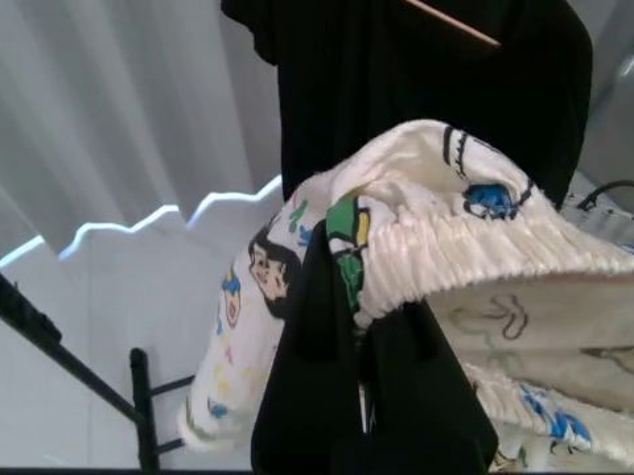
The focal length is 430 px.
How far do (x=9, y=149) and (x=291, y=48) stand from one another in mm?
897

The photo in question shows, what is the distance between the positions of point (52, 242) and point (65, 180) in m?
0.224

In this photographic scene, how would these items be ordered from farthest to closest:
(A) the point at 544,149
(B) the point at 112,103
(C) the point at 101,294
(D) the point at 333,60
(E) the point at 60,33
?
1. (C) the point at 101,294
2. (B) the point at 112,103
3. (E) the point at 60,33
4. (D) the point at 333,60
5. (A) the point at 544,149

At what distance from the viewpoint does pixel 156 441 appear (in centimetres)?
100.0

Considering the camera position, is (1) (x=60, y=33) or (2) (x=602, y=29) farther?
(2) (x=602, y=29)

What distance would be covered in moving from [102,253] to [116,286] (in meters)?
0.139

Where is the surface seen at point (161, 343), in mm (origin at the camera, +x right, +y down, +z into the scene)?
(-425, 291, 1157)

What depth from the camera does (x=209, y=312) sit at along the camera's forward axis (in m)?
1.212

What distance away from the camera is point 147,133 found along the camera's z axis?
3.795 ft

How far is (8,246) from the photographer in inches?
50.04

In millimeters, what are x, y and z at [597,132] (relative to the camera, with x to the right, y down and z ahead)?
(1024, -384, 1570)

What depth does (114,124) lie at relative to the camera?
43.74 inches

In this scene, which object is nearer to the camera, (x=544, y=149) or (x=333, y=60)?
(x=544, y=149)

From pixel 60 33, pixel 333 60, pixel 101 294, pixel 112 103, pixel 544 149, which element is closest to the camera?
pixel 544 149

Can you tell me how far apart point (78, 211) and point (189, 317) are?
0.485 m

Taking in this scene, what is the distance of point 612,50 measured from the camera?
4.783 ft

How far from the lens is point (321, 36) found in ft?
1.760

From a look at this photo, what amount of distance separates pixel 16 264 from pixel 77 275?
0.662ft

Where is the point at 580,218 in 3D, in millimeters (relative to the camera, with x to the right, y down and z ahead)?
(560, -41, 915)

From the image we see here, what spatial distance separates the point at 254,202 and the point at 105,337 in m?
0.617

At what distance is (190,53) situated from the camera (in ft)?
3.389

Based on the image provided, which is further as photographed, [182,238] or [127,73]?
[182,238]

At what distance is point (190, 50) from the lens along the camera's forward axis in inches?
40.44
